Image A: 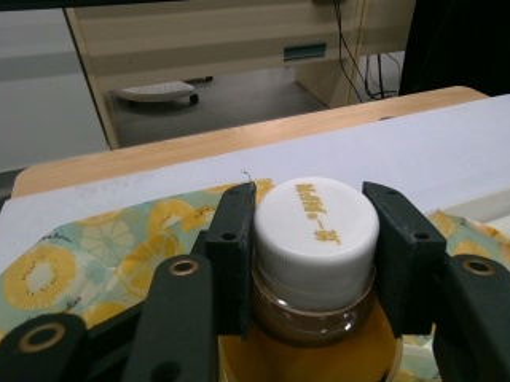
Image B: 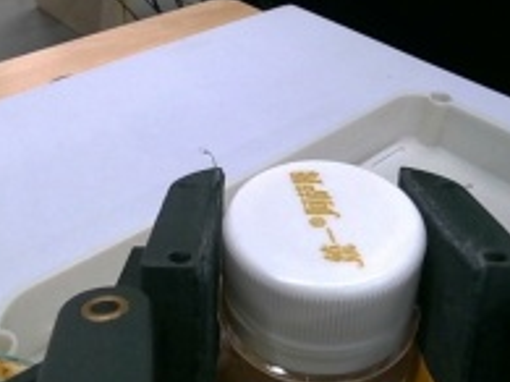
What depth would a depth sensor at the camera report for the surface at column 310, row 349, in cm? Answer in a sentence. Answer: Judging by eye, the surface at column 310, row 349 is 8.2 cm from the camera.
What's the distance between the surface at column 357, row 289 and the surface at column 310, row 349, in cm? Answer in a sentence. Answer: Between the surface at column 357, row 289 and the surface at column 310, row 349, the distance is 1.2 cm.
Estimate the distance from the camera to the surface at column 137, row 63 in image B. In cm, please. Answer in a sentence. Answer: The depth at the surface at column 137, row 63 in image B is 48.5 cm.
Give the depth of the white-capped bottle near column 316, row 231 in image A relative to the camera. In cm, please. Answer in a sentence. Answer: The depth at the white-capped bottle near column 316, row 231 in image A is 8.2 cm.
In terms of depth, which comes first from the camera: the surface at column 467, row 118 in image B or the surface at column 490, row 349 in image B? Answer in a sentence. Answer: Of the surface at column 467, row 118 in image B and the surface at column 490, row 349 in image B, the one in front from the camera's view is the surface at column 490, row 349 in image B.
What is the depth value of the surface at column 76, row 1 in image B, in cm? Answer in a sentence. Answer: The distance from the camera to the surface at column 76, row 1 in image B is 176.9 cm.
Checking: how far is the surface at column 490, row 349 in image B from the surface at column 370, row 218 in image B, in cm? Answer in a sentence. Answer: The segment joining the surface at column 490, row 349 in image B and the surface at column 370, row 218 in image B has a length of 2.5 cm.
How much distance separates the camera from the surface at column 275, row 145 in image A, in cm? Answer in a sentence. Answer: From the lens, the surface at column 275, row 145 in image A is about 47.3 cm away.
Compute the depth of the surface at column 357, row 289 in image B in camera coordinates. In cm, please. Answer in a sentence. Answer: Along the camera's viewing axis, the surface at column 357, row 289 in image B is 7.8 cm out.
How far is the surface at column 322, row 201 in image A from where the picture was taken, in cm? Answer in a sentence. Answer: The surface at column 322, row 201 in image A lies at roughly 9.2 cm from the camera.
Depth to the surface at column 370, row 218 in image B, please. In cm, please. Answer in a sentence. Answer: The depth of the surface at column 370, row 218 in image B is 9.0 cm.
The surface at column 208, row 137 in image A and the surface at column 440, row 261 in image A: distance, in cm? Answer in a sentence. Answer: The distance separating the surface at column 208, row 137 in image A and the surface at column 440, row 261 in image A is roughly 48.1 cm.
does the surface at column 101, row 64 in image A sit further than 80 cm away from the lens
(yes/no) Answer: yes
